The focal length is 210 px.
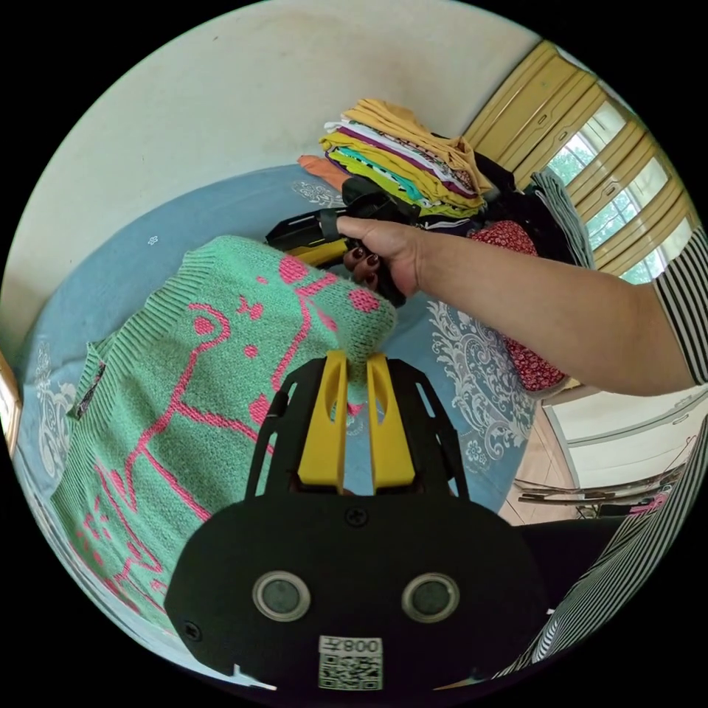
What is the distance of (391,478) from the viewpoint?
0.063 m

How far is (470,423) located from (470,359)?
15.3 centimetres

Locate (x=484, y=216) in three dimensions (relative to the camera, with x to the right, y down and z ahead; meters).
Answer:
(0.498, -0.557, 0.592)

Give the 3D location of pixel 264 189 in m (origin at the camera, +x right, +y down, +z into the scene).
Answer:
(-0.271, -0.503, 0.448)

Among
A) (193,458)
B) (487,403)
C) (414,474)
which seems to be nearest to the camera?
(414,474)

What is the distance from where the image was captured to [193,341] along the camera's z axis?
0.796 feet

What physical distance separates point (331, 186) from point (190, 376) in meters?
0.691

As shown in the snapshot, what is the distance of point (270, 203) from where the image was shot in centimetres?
42.7

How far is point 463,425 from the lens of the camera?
0.369m

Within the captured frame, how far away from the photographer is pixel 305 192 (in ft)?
1.602

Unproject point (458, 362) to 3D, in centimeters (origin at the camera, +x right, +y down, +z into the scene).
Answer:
(22.6, 0.4, 42.8)

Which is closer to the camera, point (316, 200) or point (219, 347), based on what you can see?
point (219, 347)

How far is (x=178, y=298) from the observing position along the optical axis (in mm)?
246

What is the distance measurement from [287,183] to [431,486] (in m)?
0.776

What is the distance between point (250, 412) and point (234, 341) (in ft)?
0.336

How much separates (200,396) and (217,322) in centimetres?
11.0

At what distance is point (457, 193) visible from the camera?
400 millimetres

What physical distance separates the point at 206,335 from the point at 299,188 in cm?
54.7

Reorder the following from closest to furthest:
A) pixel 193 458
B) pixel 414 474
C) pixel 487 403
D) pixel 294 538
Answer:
1. pixel 294 538
2. pixel 414 474
3. pixel 193 458
4. pixel 487 403

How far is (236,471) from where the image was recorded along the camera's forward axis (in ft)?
0.658

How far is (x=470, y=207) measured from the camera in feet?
1.596

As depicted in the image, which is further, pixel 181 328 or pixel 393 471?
pixel 181 328

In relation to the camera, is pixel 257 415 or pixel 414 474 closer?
pixel 414 474
